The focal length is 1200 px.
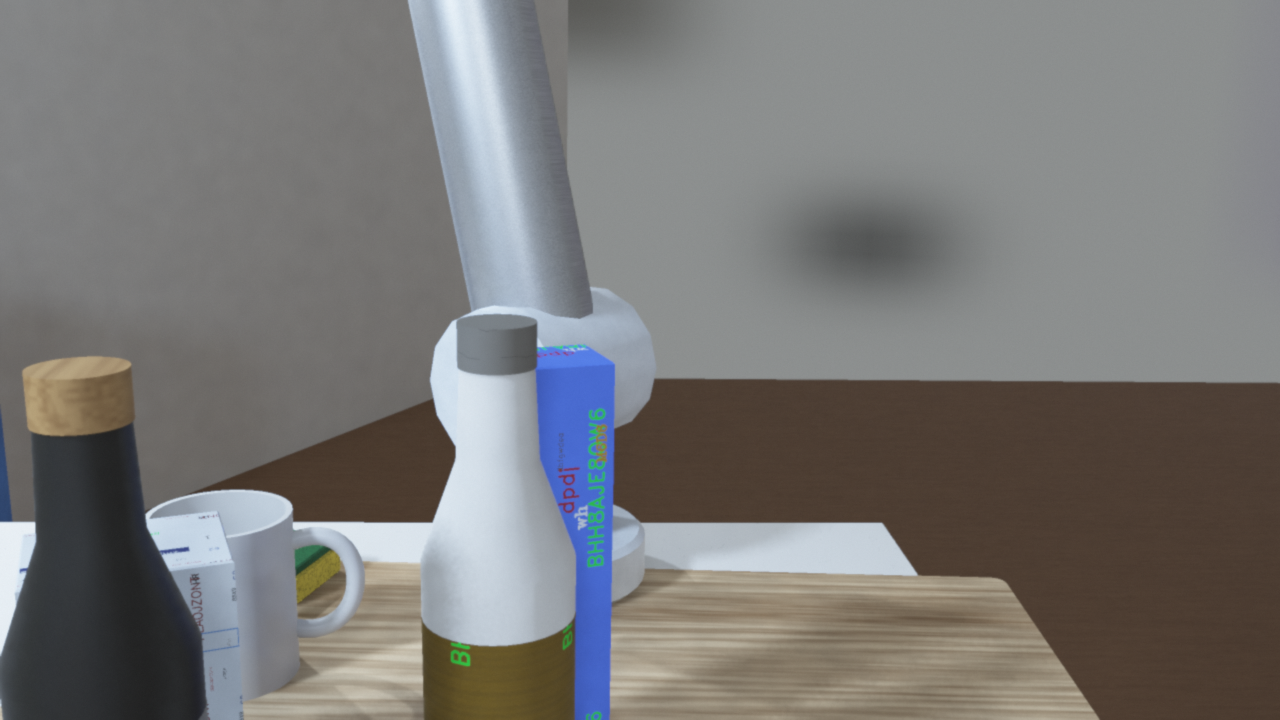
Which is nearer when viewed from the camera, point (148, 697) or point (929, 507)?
point (148, 697)

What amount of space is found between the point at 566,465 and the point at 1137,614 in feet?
9.272

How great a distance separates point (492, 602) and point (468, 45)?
14.97 inches

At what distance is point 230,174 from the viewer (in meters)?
3.706

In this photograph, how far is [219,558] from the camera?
46.8 cm

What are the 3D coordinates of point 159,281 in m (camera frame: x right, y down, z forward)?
(-1.401, -0.229, 3.499)

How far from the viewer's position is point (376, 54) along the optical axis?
14.044 feet

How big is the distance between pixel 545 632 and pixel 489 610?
24 millimetres

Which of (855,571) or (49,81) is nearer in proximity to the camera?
(855,571)

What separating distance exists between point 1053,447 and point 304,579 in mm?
4002

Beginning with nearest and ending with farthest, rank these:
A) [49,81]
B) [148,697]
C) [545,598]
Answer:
[148,697] → [545,598] → [49,81]

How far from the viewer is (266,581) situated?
0.619 metres

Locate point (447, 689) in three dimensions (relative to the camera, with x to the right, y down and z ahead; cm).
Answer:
(-7.3, 12.4, 45.2)

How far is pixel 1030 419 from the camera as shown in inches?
185.81

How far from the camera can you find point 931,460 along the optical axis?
4176mm

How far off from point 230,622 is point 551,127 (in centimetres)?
36.9

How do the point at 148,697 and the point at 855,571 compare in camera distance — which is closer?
the point at 148,697

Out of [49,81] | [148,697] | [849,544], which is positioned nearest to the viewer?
[148,697]

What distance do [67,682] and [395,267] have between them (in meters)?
4.260

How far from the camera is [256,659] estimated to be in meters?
0.622

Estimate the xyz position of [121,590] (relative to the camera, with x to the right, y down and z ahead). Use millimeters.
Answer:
(-157, 70, 364)

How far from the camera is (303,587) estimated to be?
741 millimetres

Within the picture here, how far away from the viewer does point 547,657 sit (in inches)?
17.81
